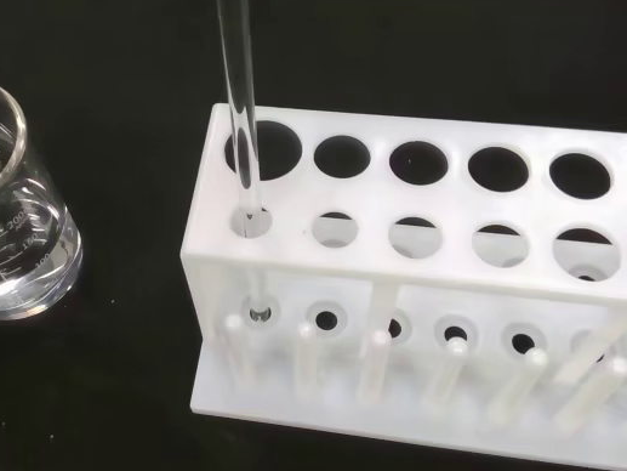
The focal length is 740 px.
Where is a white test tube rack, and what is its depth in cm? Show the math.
Position in the image: (351, 390)
Endpoints: (398, 439), (421, 119)
Size in pixels = √((421 - 398)² + (439 - 119)²) = 321 px
True size ≈ 13.2 cm
Distance = focal length × true size / size in pixels = 740 × 13.2 / 321 = 30.4 cm
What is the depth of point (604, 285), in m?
0.245
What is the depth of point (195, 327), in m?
0.344
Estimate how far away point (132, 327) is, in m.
0.346
